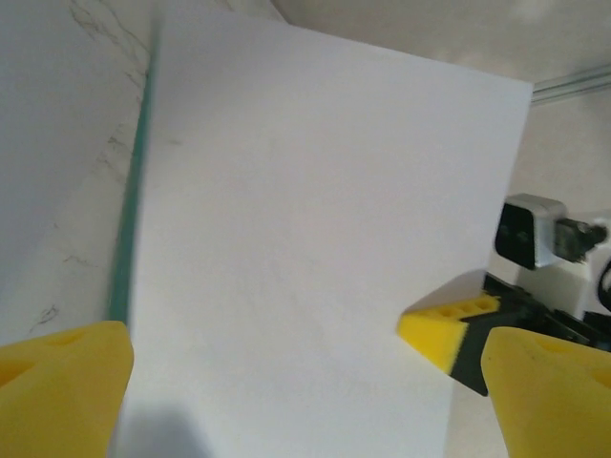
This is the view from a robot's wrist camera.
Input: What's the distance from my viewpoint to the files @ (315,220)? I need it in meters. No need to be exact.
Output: roughly 0.22m
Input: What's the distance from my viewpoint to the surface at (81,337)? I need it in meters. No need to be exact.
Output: roughly 0.08m
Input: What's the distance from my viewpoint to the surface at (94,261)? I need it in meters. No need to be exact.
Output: roughly 0.26m
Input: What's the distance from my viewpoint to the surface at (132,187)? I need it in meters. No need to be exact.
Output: roughly 0.29m
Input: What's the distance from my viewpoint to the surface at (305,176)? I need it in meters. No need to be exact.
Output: roughly 0.22m
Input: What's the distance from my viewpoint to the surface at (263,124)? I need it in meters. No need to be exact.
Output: roughly 0.21m
